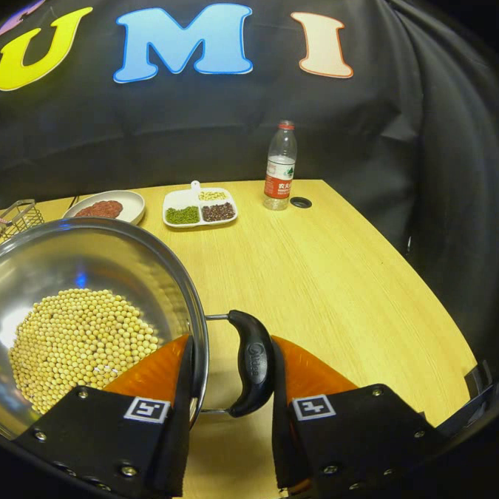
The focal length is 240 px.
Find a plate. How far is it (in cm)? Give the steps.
Location: (180, 199)
Opposite edges: (162, 207), (233, 200)
Size in the image = √((233 − 162)² + (207 − 200)²) = 71 px
Real size ≈ 16.8 cm
Distance = focal length × real size ÷ size in the image = 240 × 16.8 ÷ 71 = 56.8 cm
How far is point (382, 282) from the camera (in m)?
0.356
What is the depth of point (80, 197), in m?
0.604
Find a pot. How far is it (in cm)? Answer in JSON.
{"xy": [94, 253], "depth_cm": 21.8}
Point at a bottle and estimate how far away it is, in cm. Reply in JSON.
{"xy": [281, 155], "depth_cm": 46.9}
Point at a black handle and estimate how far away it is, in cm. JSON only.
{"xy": [255, 356], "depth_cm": 11.0}
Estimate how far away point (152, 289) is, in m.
0.200
